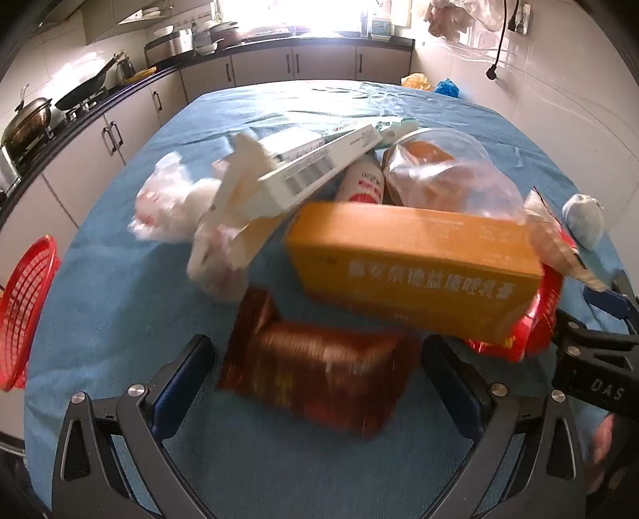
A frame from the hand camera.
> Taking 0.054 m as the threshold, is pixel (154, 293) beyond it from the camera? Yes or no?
Yes
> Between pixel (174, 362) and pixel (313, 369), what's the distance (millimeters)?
It comes to 54 mm.
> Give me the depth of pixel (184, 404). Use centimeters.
Close to 7.2 cm.
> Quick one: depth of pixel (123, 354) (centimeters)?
10.0 cm from the camera.
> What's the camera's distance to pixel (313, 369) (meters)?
Approximately 0.082 m.
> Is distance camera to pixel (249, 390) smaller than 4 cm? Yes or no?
No
